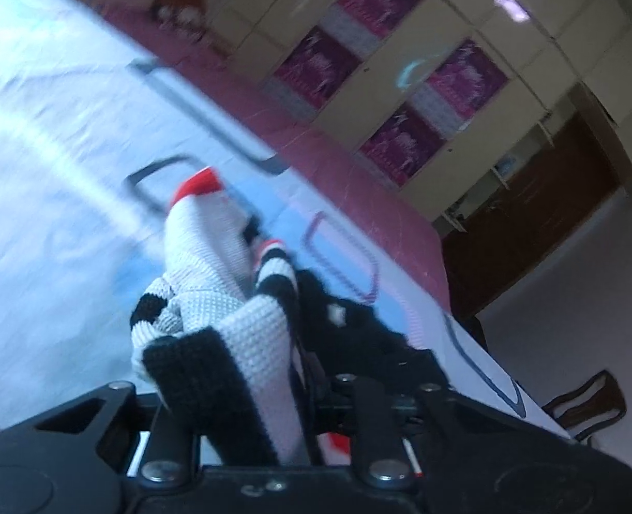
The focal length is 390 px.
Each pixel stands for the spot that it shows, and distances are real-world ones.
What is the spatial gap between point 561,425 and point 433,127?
6.783ft

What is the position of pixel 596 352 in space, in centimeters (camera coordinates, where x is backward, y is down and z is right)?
(-207.1, 62.9, 195.5)

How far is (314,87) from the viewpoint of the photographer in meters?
2.311

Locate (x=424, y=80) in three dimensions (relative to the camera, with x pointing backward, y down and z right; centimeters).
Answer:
(-219.8, -111.4, 70.7)

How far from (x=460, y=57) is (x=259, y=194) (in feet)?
7.494

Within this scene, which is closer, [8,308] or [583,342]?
[8,308]

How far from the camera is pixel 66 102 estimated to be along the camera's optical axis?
269 millimetres

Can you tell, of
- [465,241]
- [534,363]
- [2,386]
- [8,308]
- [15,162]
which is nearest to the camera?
[2,386]

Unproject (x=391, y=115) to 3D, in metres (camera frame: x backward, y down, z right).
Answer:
(-2.335, -0.905, 0.500)

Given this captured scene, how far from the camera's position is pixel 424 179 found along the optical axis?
2508 millimetres

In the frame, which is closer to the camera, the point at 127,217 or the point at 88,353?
the point at 88,353

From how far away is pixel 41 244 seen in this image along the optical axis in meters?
0.176

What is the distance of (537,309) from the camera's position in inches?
112.59

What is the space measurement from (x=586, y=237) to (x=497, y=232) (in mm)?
919

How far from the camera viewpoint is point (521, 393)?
62.5cm

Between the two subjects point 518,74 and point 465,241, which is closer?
point 518,74

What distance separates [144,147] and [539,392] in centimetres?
283.4

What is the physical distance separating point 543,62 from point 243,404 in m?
2.769

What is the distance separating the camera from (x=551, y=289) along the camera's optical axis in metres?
2.881

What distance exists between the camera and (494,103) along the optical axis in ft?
7.165

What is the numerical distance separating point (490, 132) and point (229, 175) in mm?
2396

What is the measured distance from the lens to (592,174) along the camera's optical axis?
2657 millimetres

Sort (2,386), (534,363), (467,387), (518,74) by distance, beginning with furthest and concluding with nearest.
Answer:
(534,363) → (518,74) → (467,387) → (2,386)
